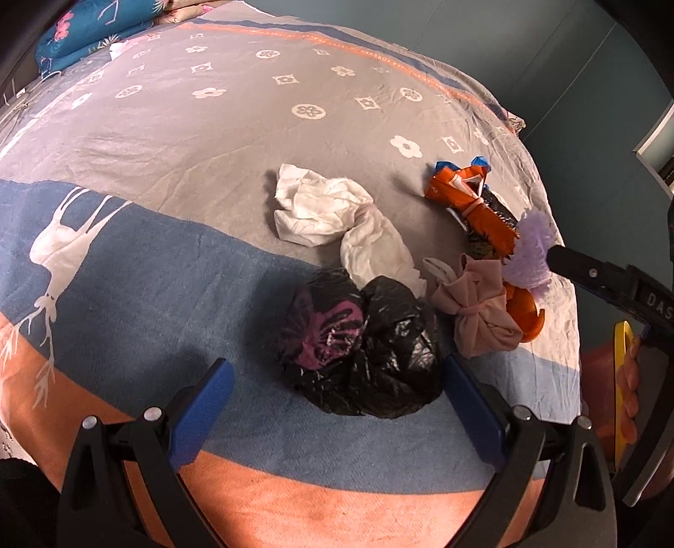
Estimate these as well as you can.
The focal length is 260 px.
How far is the black bag from me, looking through this camera (centimetres)? Reply in plain English. -> 10.7 centimeters, roughly.
